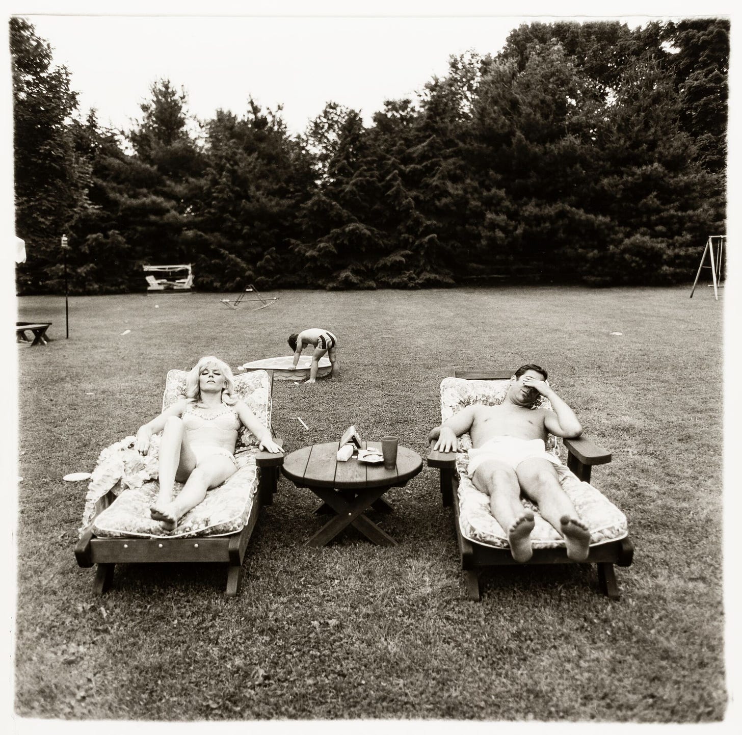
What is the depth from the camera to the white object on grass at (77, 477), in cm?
585.5
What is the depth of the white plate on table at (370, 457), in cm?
463.3
